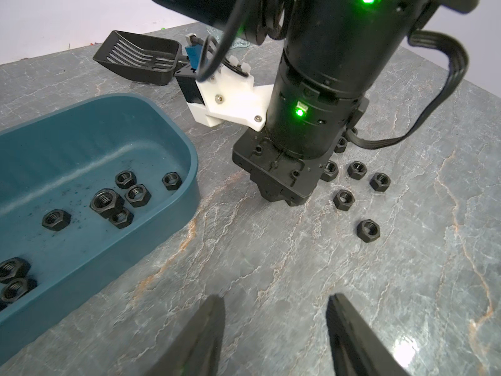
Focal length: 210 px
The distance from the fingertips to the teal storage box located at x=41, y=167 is 28.1 centimeters.
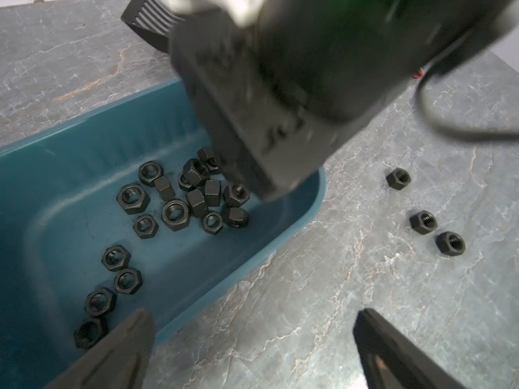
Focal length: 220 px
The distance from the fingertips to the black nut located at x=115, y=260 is 14.9 centimeters.
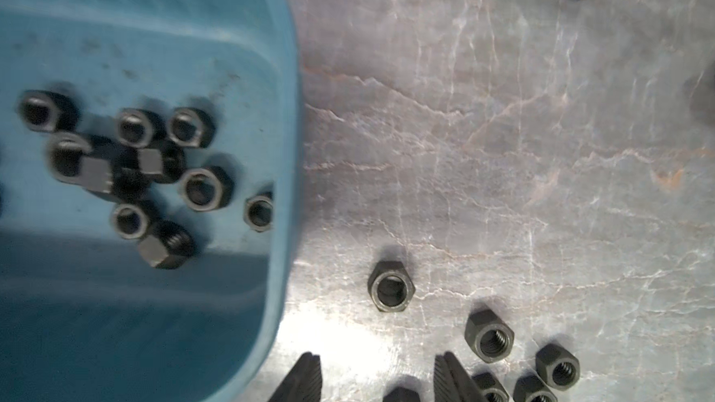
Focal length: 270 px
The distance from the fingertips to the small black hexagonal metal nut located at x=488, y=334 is 9.4 centimeters.
